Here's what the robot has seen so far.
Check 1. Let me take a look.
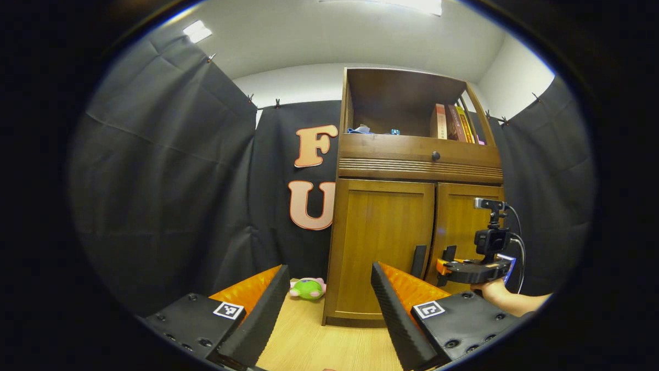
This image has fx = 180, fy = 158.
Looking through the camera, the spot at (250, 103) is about 44 in away.
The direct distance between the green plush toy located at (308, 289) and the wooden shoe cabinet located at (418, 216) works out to 23 in.
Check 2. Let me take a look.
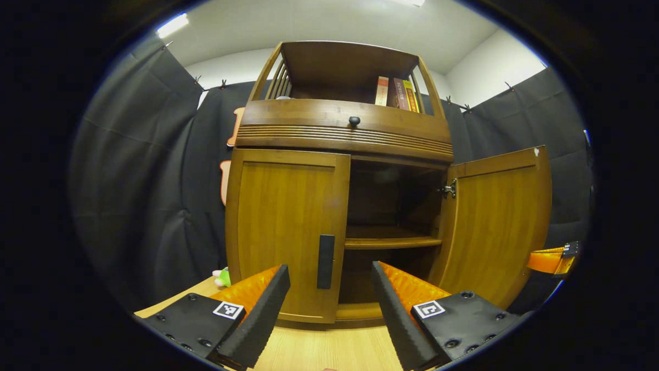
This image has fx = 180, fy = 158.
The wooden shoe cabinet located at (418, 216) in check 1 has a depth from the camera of 17 in.
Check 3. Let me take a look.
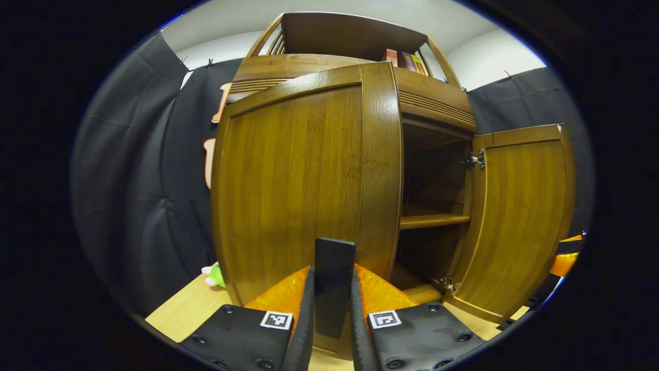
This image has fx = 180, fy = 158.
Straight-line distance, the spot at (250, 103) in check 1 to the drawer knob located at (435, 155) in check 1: 51 in.
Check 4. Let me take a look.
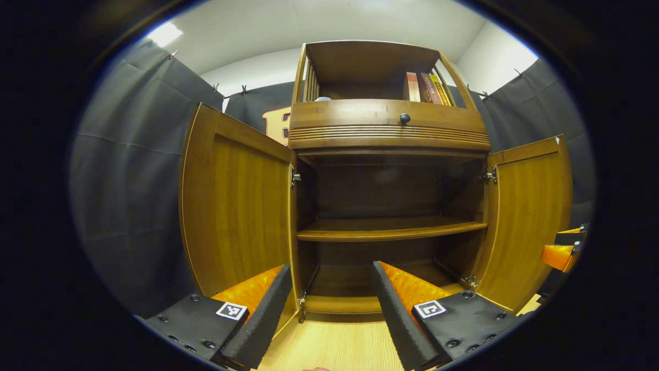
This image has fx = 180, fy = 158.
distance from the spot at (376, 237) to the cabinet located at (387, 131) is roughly 11 in
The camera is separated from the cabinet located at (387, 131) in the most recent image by 15 in.
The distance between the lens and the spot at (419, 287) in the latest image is 3 in.
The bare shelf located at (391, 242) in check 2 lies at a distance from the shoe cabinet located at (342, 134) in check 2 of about 13 in.
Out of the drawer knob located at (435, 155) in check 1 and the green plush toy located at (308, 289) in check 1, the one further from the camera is the green plush toy.
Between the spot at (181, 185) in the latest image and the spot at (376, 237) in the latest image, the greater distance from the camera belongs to the spot at (376, 237) in the latest image.
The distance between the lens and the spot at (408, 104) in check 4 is 16 in.
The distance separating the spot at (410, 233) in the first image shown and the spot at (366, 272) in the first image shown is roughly 7 in.
